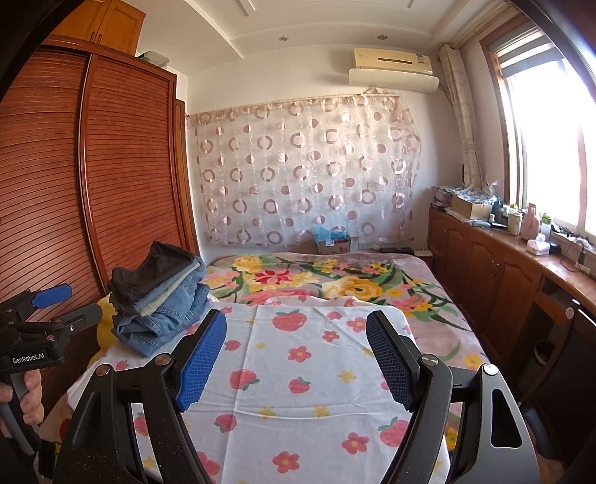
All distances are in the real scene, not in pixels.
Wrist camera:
the spot at <244, 387> to the spot at <228, 243> straight line:
7.1 feet
the spot at <166, 270> range from camera:
1.6 feet
the spot at <228, 243>-the spot at <386, 80> closer to camera:
the spot at <386, 80>
depth of the spot at <380, 142>:
6.0 feet
depth to the spot at <244, 387>:
1.1 feet
the spot at <153, 152> z distance from camera:
3.4 feet
depth reading for the spot at <273, 75>:
5.8 feet
